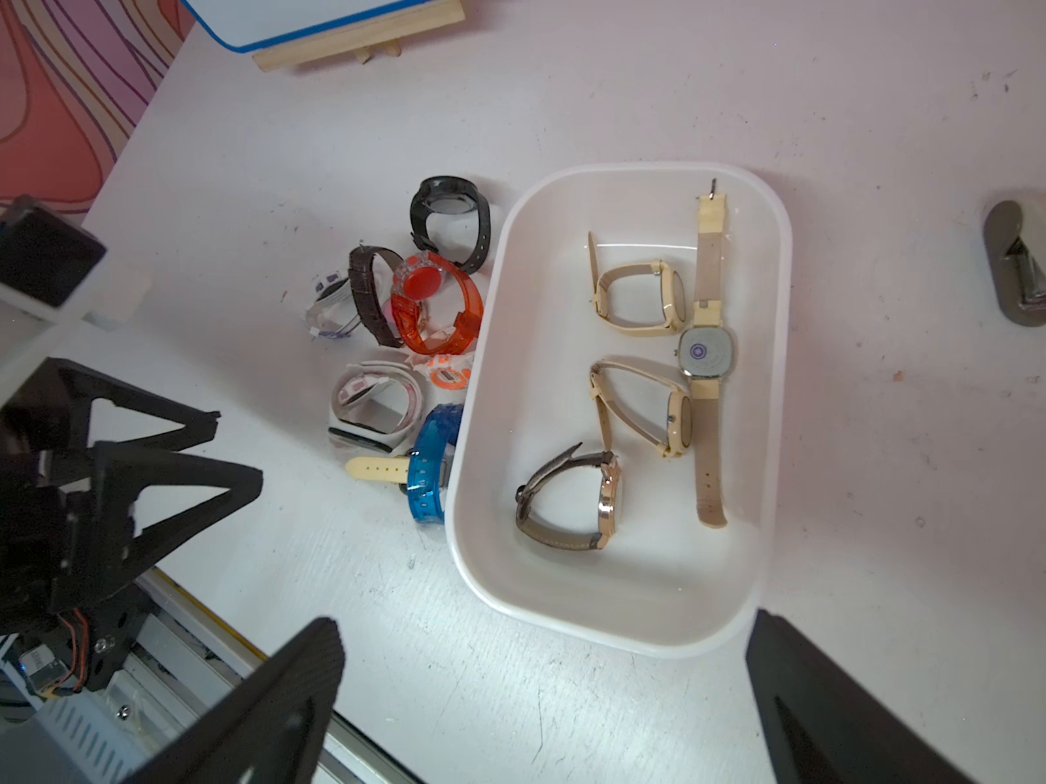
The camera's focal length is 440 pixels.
Question: Of the two ends of the x-interval covering the beige watch located at (704, 352) and the blue watch located at (427, 468), which, right or left, is set by the beige watch located at (704, 352)?
Answer: right

Question: Which image direction, left or right, takes a centred tool toward the beige watch located at (704, 352)?
Answer: right

Question: Splitting the image down the middle, would the left piece hold less or more of the white watch located at (358, 434) than the right piece?
Answer: more

Question: Wiping the photo from its right edge toward its left edge, which gets reached sooner, the white watch located at (358, 434) or the cream watch located at (669, 297)?
Answer: the cream watch

